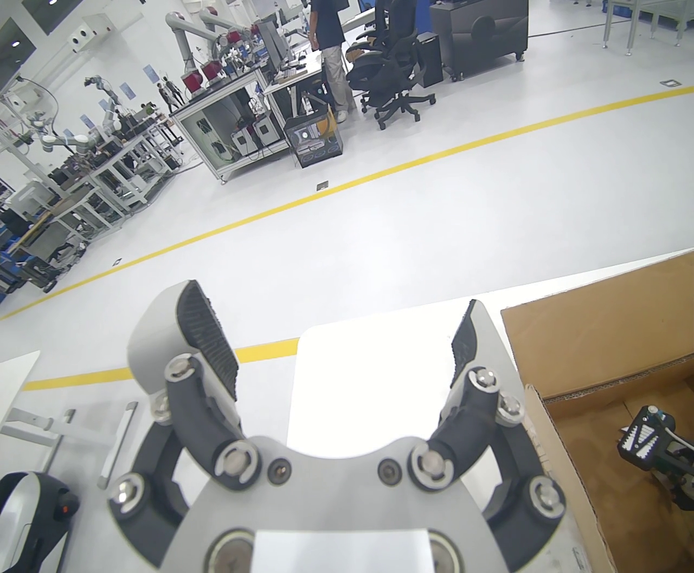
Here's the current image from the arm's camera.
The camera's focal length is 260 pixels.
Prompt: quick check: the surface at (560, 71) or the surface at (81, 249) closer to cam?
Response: surface at (560, 71)

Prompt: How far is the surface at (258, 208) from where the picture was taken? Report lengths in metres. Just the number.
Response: 2.56

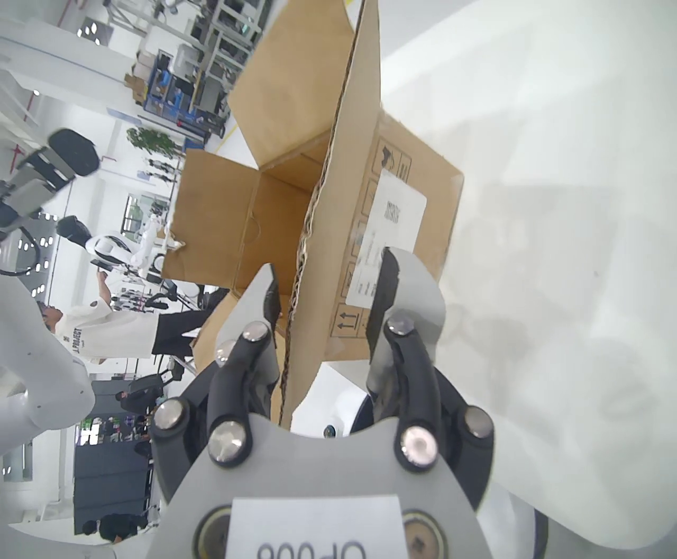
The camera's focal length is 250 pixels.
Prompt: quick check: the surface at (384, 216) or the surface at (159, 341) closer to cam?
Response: surface at (384, 216)

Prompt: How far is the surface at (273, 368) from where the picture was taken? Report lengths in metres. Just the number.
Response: 0.09

